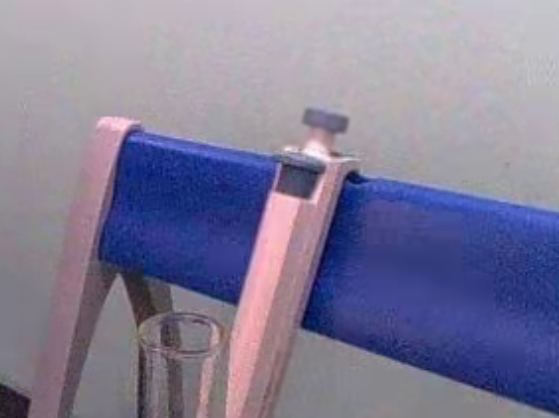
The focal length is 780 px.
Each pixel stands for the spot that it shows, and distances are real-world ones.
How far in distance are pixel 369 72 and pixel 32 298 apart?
34.4cm

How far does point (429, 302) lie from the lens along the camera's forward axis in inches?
12.23

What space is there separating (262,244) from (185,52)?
22.4 cm

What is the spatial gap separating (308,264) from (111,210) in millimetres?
124

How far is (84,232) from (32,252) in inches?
9.61

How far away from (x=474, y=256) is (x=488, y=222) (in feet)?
0.044

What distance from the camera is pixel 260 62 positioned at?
471 millimetres

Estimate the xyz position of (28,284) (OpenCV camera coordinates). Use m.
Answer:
(-0.207, 0.062, 0.622)

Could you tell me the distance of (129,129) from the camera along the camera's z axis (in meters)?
0.395

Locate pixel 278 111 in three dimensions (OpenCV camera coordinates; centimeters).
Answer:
(-0.2, -5.7, 47.1)

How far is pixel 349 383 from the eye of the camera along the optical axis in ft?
1.560

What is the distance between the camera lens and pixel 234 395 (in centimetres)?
31.7

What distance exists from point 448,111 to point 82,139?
0.879ft

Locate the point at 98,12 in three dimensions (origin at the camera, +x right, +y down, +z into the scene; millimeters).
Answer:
(-125, -135, 529)

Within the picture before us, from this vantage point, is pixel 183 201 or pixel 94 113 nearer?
pixel 183 201

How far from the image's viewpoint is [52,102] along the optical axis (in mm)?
568

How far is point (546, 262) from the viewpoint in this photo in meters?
0.292

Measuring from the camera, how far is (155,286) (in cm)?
44.4

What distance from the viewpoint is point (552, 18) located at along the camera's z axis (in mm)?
389

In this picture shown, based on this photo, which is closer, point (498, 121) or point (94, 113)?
point (498, 121)
